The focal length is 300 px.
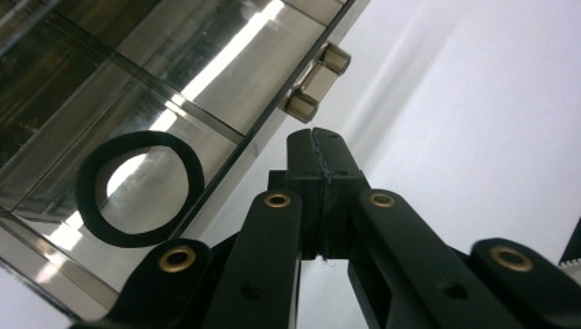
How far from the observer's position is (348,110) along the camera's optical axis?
0.666 ft

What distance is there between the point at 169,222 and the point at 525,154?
22.8cm

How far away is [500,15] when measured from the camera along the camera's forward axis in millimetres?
225

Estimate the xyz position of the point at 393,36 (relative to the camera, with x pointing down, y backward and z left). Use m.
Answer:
(-0.095, -0.219, -0.076)

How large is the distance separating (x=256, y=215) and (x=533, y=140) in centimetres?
21.3

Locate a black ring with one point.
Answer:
(140, 188)

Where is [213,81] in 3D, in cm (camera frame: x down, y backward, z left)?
(-5.8, -20.9, 5.5)

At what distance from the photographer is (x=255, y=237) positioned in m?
0.065

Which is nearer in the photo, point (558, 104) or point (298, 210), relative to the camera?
point (298, 210)

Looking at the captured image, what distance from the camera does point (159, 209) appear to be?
0.602 ft

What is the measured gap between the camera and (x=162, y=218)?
18.2 cm

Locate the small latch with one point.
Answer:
[315, 84]

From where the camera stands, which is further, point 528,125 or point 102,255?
point 528,125

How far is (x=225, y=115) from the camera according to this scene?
0.662ft

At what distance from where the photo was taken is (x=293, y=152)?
0.320 feet

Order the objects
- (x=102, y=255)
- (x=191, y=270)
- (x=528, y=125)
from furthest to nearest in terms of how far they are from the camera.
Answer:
(x=528, y=125) > (x=102, y=255) > (x=191, y=270)

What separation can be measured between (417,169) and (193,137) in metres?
0.148

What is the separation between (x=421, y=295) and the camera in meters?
0.050

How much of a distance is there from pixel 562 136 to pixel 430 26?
0.117 metres
